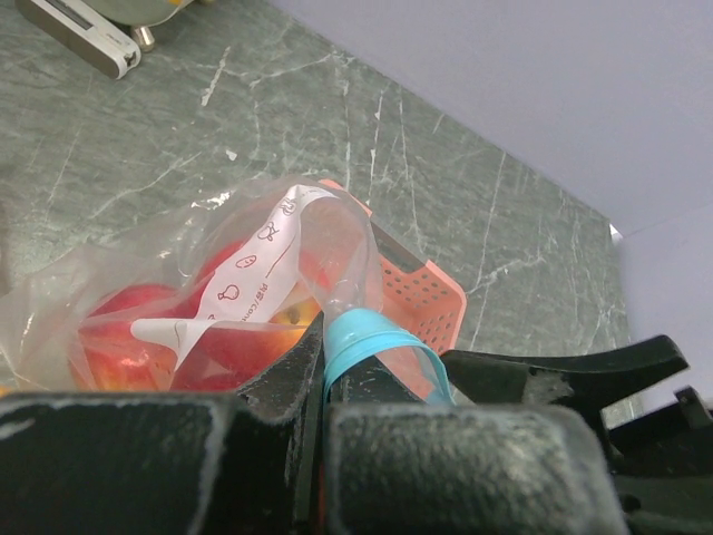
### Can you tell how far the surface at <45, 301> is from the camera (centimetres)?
33.6

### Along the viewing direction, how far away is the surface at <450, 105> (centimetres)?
72.5

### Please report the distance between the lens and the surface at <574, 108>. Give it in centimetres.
69.4

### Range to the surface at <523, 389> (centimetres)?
23.8

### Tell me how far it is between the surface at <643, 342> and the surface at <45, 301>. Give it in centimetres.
40.9

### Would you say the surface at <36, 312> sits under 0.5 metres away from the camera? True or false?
True

